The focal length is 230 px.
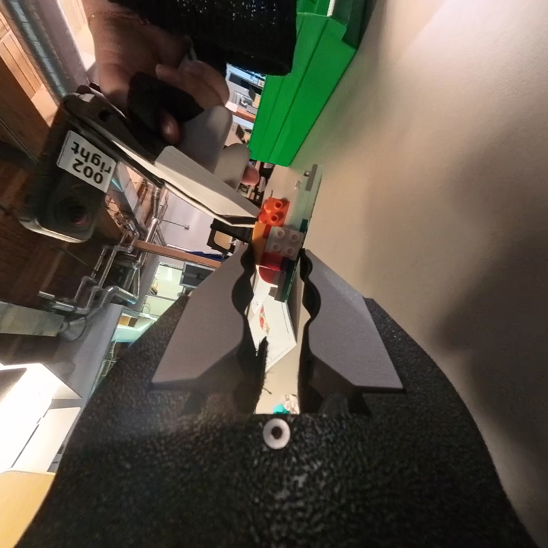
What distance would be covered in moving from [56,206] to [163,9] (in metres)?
0.148

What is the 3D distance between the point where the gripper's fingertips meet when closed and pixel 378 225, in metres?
0.078

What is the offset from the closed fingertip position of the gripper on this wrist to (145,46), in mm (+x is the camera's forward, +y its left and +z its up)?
(6, 88, 141)

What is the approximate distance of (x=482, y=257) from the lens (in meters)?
0.094

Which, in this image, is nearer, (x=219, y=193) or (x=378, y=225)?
(x=219, y=193)

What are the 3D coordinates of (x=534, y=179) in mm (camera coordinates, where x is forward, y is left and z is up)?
(84, -95, 35)

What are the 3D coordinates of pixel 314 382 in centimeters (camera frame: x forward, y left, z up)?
(7.3, -1.3, -3.4)

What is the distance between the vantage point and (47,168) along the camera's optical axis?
16.7cm

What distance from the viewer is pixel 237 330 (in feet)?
0.258

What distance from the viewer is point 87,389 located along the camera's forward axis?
13.244ft

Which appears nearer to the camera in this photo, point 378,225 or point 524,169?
point 524,169

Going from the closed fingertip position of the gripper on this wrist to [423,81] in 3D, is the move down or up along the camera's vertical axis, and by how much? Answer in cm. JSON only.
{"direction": "up", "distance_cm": 11.7}

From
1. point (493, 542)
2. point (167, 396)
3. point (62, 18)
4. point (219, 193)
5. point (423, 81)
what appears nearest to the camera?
point (493, 542)

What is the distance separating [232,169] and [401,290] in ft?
0.473

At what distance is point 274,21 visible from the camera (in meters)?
0.138

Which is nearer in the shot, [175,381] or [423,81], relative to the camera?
[175,381]

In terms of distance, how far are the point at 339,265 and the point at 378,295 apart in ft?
0.200

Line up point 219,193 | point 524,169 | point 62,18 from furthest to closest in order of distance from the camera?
point 62,18
point 219,193
point 524,169

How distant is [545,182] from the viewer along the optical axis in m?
0.081

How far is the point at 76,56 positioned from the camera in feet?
7.122

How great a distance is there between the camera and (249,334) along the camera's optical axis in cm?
7.9

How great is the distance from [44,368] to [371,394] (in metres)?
0.683

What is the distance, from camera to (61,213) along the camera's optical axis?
0.176 m

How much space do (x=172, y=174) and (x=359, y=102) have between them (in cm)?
23.0

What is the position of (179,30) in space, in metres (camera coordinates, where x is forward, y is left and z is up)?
(0.146, 0.060, 0.154)

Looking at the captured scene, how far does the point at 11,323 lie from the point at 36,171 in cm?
368.3

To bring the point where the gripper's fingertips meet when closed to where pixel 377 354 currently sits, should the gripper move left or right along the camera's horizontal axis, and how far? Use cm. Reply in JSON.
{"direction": "right", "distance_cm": 3.2}
